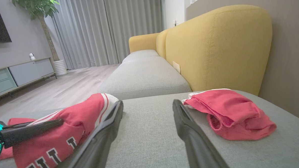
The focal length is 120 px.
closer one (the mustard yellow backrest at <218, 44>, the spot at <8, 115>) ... The mustard yellow backrest at <218, 44>.
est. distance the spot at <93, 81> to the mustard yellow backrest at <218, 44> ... 210 cm.
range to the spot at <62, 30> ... 347 cm.
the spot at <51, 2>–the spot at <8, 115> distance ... 271 cm.
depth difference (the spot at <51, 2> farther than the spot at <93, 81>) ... 55 cm.
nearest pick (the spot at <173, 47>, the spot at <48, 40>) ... The spot at <173, 47>.
